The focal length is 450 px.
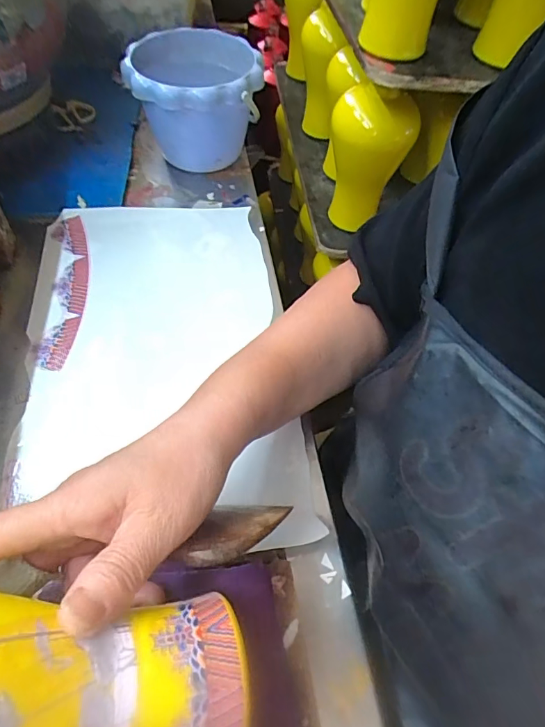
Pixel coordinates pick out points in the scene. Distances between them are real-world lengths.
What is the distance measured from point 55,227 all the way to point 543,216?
1.570 ft

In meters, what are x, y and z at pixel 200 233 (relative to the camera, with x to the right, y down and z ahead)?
(-0.082, -0.148, 0.507)

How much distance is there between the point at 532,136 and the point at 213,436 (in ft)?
0.671

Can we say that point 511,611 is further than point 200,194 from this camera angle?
No

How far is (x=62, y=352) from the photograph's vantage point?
0.400 meters

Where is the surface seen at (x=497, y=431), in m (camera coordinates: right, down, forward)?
(0.097, 0.029, 0.192)

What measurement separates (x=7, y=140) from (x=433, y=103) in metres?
0.485

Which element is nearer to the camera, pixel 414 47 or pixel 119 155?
pixel 414 47

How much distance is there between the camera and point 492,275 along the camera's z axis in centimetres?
20.7

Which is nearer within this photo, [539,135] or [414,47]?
[539,135]

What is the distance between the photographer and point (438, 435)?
21.4 centimetres

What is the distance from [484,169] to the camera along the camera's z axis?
0.217 m

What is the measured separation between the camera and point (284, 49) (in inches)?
57.66

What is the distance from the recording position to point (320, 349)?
307 mm

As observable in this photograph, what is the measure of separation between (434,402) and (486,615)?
93 millimetres

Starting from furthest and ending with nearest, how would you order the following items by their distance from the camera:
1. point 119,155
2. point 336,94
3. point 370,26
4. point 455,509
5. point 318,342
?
point 336,94 → point 119,155 → point 370,26 → point 318,342 → point 455,509

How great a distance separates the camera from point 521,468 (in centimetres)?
18.4

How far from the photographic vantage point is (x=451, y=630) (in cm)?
20.3

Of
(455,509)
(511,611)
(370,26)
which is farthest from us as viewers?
(370,26)

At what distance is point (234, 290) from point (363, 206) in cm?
27.2

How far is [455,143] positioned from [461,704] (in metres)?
0.274

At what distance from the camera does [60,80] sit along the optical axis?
2.282 feet

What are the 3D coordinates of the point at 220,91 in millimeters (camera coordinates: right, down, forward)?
(-54, -283, 463)
